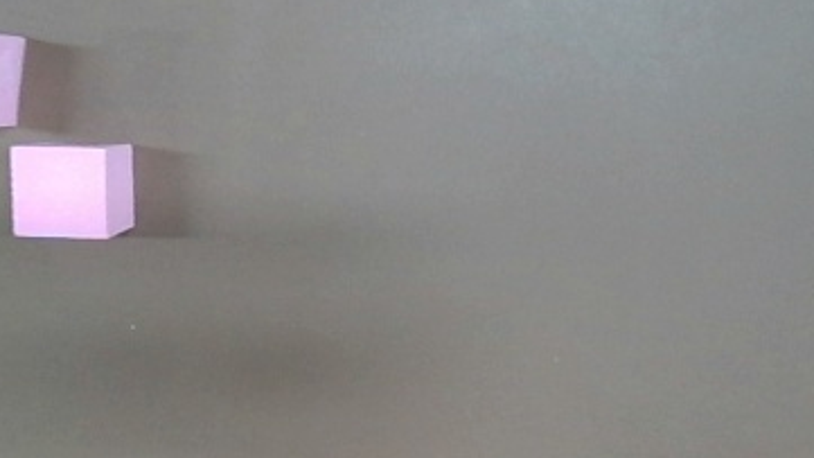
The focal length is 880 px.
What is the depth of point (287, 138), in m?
0.618
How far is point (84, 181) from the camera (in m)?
0.564
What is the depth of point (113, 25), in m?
0.606
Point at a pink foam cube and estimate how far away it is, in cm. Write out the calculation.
Pixel: (68, 190)
Edges: (12, 191), (134, 191)
Apparent span = 134 - 12 = 122 px
Physical span ≈ 7.7 cm
Depth = focal length · physical span / apparent span = 880 · 7.7 / 122 = 55.5 cm
